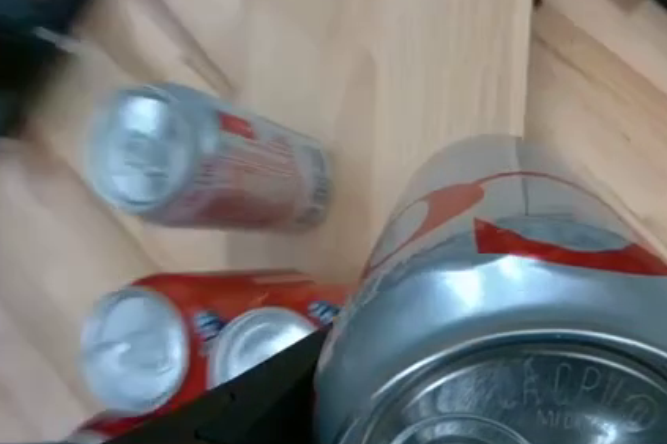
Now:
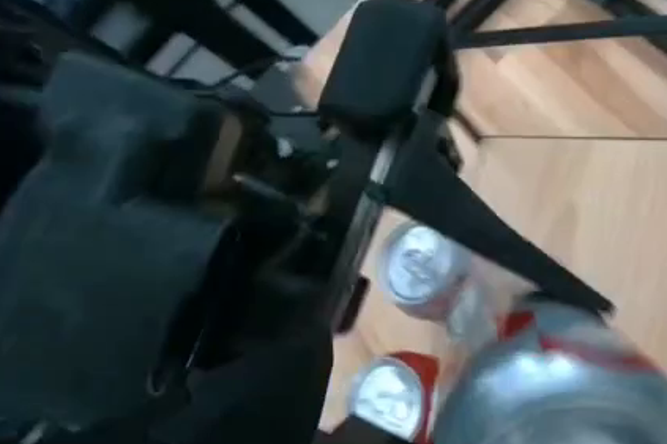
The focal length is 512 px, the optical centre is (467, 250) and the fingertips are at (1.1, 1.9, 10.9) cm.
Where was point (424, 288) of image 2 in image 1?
[161, 185]
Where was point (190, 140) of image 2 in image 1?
out of view
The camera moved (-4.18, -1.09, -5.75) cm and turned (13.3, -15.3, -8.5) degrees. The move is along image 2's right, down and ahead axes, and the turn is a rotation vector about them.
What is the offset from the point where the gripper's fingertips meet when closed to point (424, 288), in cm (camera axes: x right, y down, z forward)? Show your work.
Same point in image 1: (161, 185)
Lens distortion: small
With the camera's turn undone = (161, 185) rotated by (-13.3, 15.3, 8.5) degrees = (329, 275)
Shift in x = 329 - 424 = -95 px
Pixels from centre = 329 - 467 = -138 px
Depth = (focal length × move right - pixels from centre × move ahead) / shift = (512 × (-4.18) - (-138) × (-5.75)) / (-95) = (-2140.16 - 793.5) / (-95) = -2933.66 / (-95) = 30.9 cm
Right of the camera = (x - centre x) × depth / focal length = (424 - 467) × 30.9 / 512 = -2.6 cm
Down from the camera = (y - centre y) × depth / focal length = (288 - 250) × 30.9 / 512 = 2.3 cm
Offset = (right, down, depth) - fingertips = (-2.6, 2.3, 30.9) - (1.1, 1.9, 10.9) = (-3.7, 0.4, 20.0) cm
Between the fingers? no
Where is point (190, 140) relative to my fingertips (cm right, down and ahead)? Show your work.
Same point in image 1: out of view, so can't triangulate
Estimated depth ≈ 9.8 cm
Right of the camera = (x - centre x) × depth / focal length = (190 - 467) × 9.8 / 512 = -5.3 cm
Down from the camera = (y - centre y) × depth / focal length = (140 - 250) × 9.8 / 512 = -2.1 cm
Offset = (right, down, depth) - fingertips = (-5.3, -2.1, 9.8) - (1.1, 1.9, 10.9) = (-6.4, -4.0, -1.1) cm
Between the fingers? no
